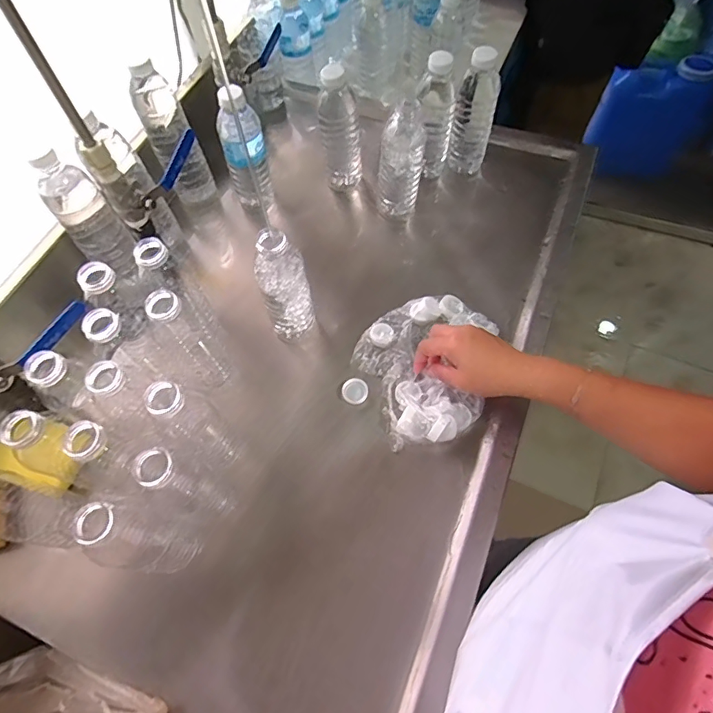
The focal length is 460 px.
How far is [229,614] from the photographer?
1.568 feet

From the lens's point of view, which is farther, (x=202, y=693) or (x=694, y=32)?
(x=694, y=32)

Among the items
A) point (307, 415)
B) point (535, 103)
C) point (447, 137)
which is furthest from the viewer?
point (535, 103)

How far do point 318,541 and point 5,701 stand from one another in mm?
365

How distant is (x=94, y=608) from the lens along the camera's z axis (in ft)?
1.561

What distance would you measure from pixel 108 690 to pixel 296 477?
0.264 metres

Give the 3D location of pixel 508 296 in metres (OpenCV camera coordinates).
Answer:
(0.204, -0.081, 0.627)

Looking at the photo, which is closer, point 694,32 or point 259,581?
point 259,581

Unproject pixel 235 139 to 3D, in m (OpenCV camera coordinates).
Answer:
(-0.158, -0.283, 0.606)

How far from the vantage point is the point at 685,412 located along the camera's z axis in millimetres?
410

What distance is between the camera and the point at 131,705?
42.8 cm

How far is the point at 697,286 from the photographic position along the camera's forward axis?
1.761 m

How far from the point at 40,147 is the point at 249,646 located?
61.0 centimetres

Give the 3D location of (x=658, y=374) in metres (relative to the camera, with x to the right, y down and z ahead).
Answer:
(1.036, 0.063, 1.598)

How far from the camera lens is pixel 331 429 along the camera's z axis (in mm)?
567

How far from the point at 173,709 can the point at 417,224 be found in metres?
0.655

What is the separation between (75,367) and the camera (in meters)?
0.449

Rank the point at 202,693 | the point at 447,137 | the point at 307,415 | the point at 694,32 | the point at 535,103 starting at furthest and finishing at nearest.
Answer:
1. the point at 694,32
2. the point at 535,103
3. the point at 447,137
4. the point at 307,415
5. the point at 202,693

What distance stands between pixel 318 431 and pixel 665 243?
1715mm

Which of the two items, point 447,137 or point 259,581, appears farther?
point 447,137

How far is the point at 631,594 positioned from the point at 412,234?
1.823 feet

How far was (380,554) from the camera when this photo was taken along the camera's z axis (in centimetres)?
50.4

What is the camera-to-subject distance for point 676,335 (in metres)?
1.526
